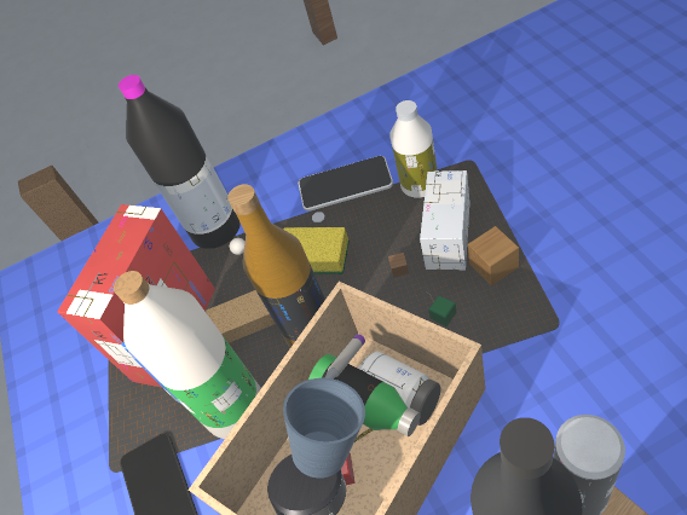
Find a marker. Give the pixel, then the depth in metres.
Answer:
[345, 357], 0.787 metres

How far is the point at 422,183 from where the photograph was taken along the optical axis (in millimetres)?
1022

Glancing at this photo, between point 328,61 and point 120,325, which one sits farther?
point 328,61

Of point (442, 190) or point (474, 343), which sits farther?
point (442, 190)

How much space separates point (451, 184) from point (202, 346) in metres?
0.438

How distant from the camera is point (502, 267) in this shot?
90.7 cm

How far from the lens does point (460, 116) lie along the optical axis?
1.137 metres

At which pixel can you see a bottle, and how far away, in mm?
(185, 352), 701 mm

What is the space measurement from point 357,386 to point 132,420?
35.6 centimetres

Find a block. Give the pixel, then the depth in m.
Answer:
(443, 311), 0.887 m

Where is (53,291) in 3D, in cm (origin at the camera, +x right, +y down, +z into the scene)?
(-48.1, 5.7, 109.8)

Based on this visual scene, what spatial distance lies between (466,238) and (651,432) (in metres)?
0.351

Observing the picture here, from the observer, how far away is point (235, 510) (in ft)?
2.649

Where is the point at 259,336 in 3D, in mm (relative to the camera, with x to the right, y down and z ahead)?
(-122, 115, 959)

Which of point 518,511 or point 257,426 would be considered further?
point 257,426

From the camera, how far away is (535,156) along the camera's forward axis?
3.439 feet

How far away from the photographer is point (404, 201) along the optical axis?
105.1cm

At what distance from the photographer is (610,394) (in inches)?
31.55

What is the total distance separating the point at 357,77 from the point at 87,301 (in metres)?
1.978

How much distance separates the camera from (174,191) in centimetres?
96.7
